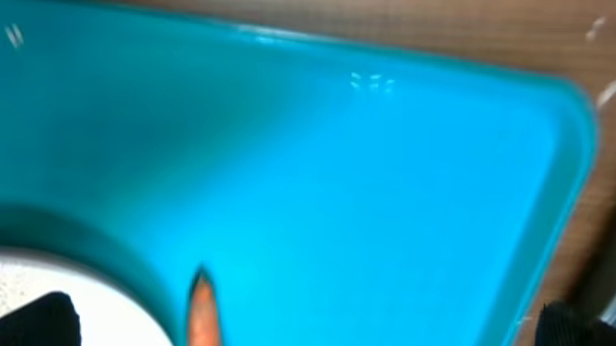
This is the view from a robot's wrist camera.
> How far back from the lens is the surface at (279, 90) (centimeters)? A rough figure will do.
Approximately 23 cm
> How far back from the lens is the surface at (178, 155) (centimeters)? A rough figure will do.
Approximately 23 cm
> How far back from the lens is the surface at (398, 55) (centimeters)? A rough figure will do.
Approximately 24 cm
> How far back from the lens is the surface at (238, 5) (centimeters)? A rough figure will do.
Approximately 21 cm
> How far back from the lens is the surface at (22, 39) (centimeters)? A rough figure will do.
Approximately 20 cm
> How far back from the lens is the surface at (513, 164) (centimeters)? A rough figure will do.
Approximately 28 cm
